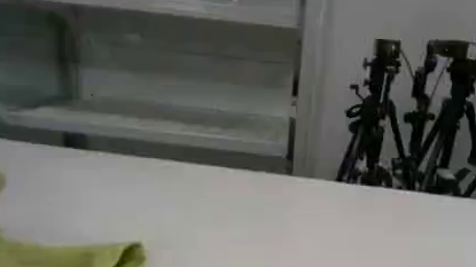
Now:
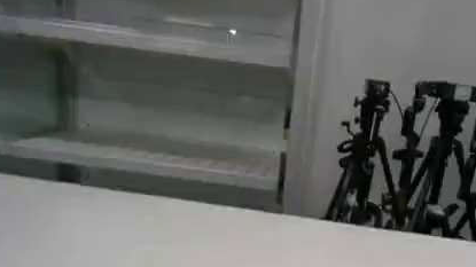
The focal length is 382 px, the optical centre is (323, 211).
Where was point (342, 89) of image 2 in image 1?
[349, 52]
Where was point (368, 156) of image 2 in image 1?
[378, 119]
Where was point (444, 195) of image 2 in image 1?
[455, 159]
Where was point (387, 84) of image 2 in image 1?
[397, 43]
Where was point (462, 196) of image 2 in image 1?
[473, 160]
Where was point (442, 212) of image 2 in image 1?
[452, 176]
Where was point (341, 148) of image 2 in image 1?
[349, 113]
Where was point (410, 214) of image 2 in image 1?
[420, 179]
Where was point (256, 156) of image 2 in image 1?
[264, 122]
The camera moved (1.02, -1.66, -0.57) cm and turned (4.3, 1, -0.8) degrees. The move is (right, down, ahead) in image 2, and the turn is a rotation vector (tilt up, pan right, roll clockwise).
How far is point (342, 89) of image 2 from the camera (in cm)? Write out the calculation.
Match in image 1: (349, 52)
Lens distortion: small
With the camera's turn undone = (349, 52) rotated by (-4.3, -1, 0.8) degrees = (344, 85)
Disparity in y = 85 - 89 = -4 px, too small to triangulate
Depth ~ 160.3 cm
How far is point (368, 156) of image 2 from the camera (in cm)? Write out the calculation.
Match in image 1: (378, 119)
Lens distortion: small
With the camera's turn undone = (378, 119) rotated by (-4.3, -1, 0.8) degrees = (371, 150)
Disparity in y = 150 - 156 = -6 px, too small to triangulate
Depth ~ 115.6 cm
